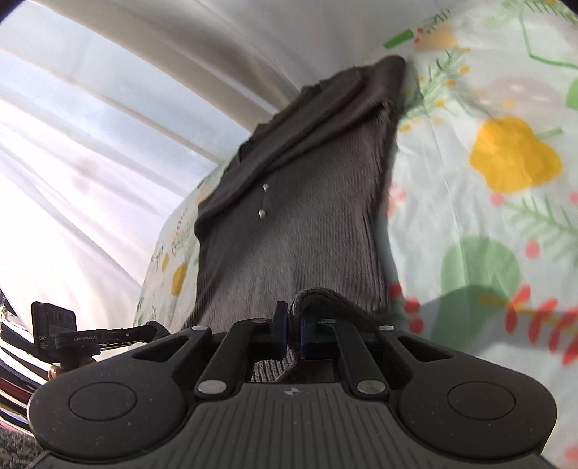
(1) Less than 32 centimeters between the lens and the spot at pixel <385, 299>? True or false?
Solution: True.
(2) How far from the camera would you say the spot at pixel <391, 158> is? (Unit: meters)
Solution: Approximately 0.245 meters.
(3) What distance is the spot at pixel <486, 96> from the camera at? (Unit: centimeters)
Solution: Approximately 16.8 centimeters.
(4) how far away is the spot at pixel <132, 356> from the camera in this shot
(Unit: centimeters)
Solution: Approximately 6.4 centimeters.
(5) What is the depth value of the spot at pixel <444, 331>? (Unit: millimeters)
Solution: Approximately 148 millimeters.
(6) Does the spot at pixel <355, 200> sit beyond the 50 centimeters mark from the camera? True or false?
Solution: False.
